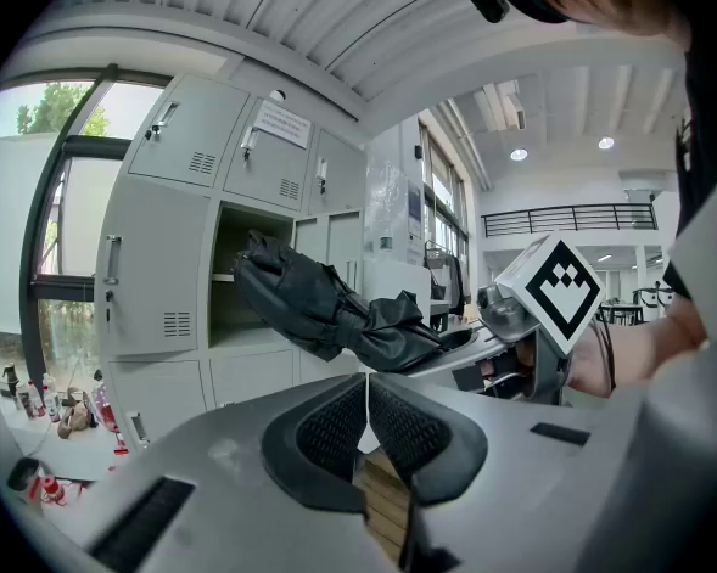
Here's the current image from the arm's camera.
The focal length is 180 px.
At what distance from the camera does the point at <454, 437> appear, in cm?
4.7
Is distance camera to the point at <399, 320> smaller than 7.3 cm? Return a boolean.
false
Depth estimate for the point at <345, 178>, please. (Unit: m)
0.742
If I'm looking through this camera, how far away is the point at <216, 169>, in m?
0.404
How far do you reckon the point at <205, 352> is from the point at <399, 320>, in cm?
54.5
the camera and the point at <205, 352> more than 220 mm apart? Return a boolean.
true
